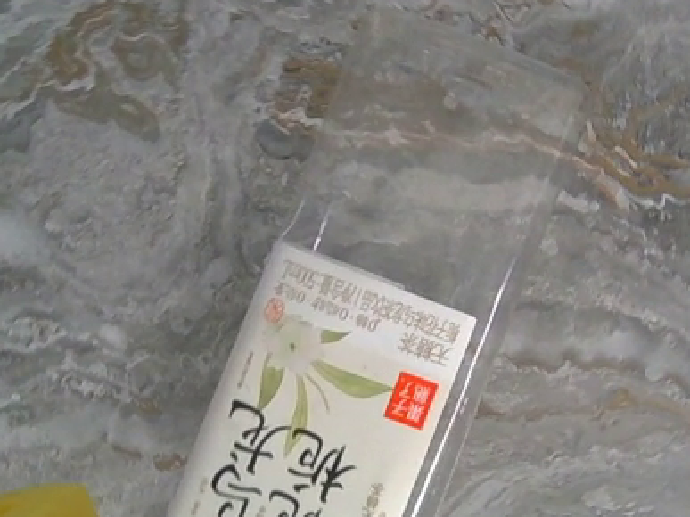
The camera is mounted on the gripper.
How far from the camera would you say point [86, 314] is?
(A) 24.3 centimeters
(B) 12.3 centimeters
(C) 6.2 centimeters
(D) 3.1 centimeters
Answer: A
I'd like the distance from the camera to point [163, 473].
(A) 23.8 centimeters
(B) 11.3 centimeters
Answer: A
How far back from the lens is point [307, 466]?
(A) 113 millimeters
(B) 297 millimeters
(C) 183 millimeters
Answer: C
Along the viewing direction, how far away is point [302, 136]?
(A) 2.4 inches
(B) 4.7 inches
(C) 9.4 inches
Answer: C
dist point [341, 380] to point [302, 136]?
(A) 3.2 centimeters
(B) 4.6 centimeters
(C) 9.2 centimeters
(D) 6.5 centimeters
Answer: C
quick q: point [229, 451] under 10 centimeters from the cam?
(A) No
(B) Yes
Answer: A
